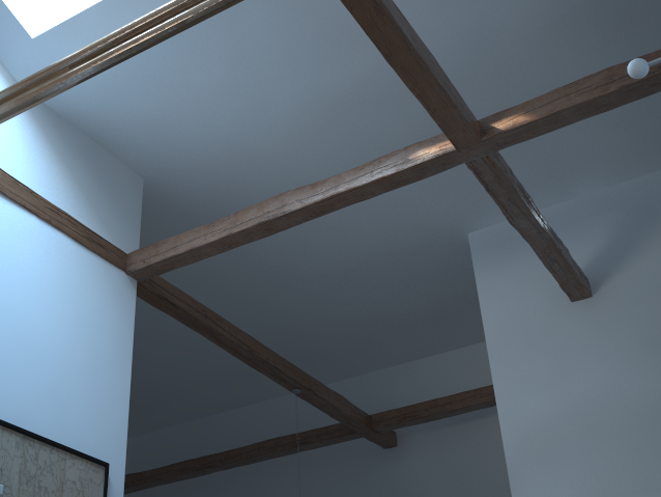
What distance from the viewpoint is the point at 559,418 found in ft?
18.6

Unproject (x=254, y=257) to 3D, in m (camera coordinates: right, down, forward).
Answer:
(-0.56, 0.07, 6.68)

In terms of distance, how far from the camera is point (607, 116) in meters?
5.56

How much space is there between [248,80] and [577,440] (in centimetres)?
285

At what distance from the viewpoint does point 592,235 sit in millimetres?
6089

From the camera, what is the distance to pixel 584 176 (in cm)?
607

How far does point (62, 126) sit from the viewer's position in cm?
520

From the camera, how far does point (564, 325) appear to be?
5911 mm

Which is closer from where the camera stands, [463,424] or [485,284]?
[485,284]

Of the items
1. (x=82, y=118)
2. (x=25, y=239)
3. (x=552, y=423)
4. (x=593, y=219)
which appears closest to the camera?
(x=25, y=239)

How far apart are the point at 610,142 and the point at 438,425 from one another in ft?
10.4

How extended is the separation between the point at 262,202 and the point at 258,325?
2.75m

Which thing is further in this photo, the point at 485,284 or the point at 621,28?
the point at 485,284

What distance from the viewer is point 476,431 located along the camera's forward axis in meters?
7.76

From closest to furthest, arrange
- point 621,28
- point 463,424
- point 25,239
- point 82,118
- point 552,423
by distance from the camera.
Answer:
1. point 25,239
2. point 621,28
3. point 82,118
4. point 552,423
5. point 463,424

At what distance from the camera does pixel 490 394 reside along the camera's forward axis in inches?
288

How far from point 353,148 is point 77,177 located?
1678mm

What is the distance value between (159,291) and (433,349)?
130 inches

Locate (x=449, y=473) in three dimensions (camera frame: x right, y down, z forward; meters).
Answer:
(0.97, 1.85, 7.70)

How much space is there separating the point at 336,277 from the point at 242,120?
1.97m

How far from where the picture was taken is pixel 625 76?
4.21 meters

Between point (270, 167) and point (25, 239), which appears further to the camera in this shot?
point (270, 167)

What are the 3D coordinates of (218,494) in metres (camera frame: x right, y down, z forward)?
(-1.07, 2.34, 8.75)
